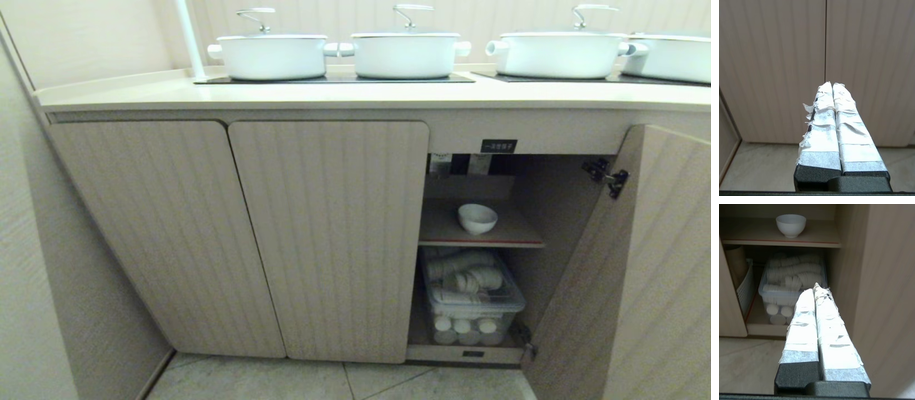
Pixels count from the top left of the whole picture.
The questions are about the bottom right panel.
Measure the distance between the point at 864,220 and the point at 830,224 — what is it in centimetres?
41.3

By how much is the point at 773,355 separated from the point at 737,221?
0.658 meters

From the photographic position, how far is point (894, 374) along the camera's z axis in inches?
13.42

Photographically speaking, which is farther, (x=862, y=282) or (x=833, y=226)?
(x=833, y=226)

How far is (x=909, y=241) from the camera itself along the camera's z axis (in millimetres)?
282

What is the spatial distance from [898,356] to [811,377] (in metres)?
0.308

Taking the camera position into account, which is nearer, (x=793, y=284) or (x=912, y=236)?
(x=912, y=236)

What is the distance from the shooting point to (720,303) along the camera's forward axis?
68.1 cm

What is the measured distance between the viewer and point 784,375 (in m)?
0.067

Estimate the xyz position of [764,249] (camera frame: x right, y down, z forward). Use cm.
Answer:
(-32.7, -32.1, 105.3)

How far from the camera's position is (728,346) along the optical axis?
0.846 metres

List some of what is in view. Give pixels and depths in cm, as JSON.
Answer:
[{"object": "inner shelf", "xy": [755, 234], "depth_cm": 67.9}, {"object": "dish", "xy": [791, 225], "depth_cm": 61.9}]

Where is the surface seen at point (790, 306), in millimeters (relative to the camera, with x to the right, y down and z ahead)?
(-125, 20, 788)

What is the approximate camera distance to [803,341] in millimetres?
84

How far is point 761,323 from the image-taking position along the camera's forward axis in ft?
2.757

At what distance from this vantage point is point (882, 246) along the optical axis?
35.9 cm

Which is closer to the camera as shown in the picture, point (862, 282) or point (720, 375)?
point (862, 282)

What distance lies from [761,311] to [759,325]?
103mm
